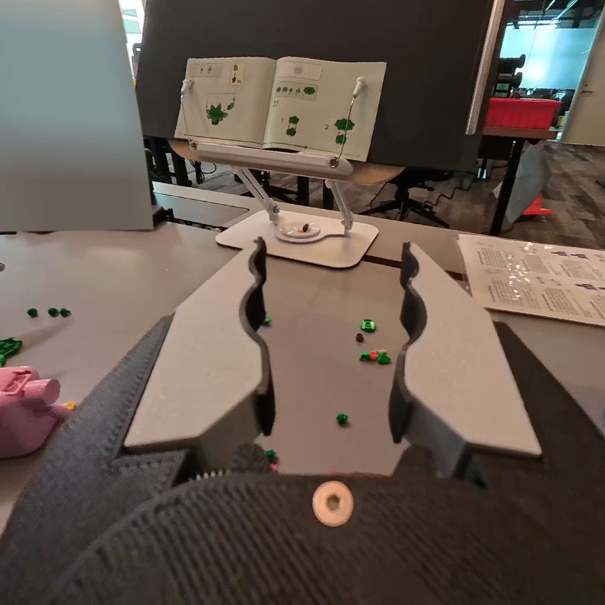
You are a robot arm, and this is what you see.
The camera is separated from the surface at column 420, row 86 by 30.7 centimeters.
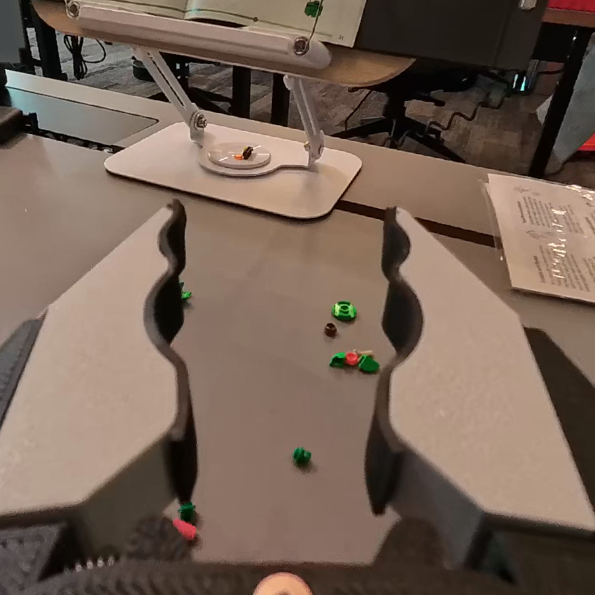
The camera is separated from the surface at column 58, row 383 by 7.9 centimeters.
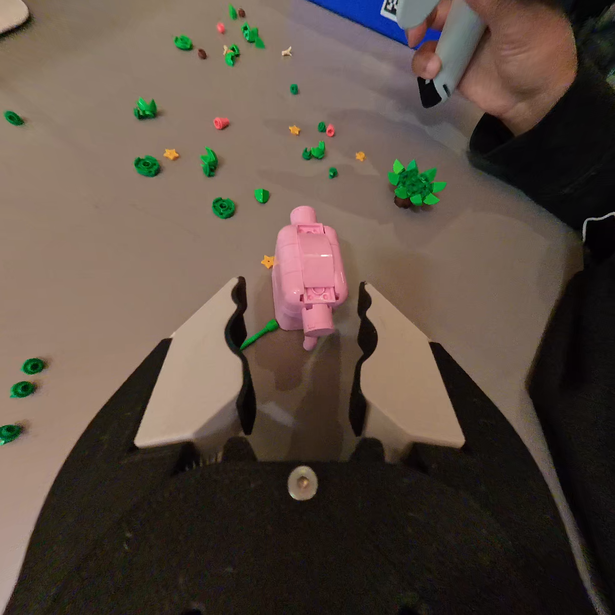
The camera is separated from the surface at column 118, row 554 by 4.1 centimeters.
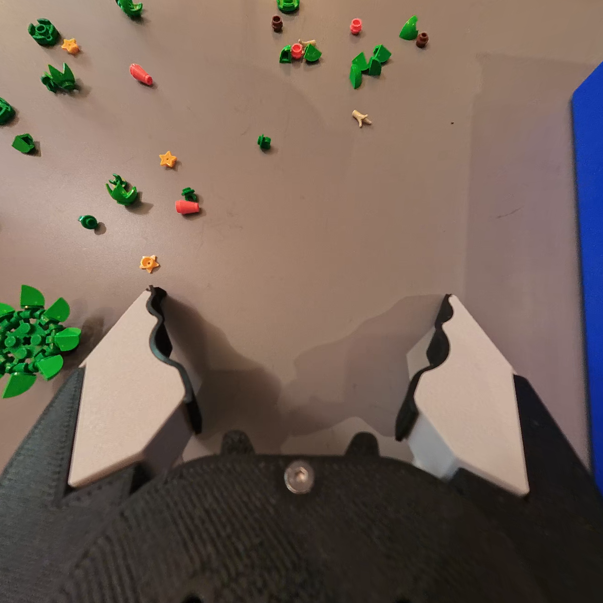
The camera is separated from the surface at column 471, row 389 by 7.2 centimeters.
